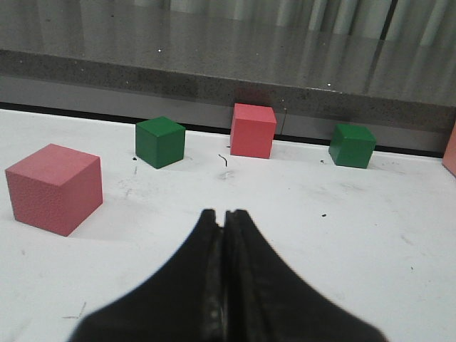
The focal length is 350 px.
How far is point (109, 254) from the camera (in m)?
0.327
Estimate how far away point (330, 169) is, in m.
0.523
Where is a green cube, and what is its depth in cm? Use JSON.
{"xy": [160, 137], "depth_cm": 44.3}
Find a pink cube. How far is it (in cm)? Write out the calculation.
Pixel: (54, 184)
Endpoints: (42, 228), (64, 147)
Apparent size = √((64 − 42)² + (228 − 147)²) = 84 px
Actual size ≈ 8.2 cm
Depth = focal length × actual size ÷ apparent size = 350 × 8.2 ÷ 84 = 34.2 cm
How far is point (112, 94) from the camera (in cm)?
55.7
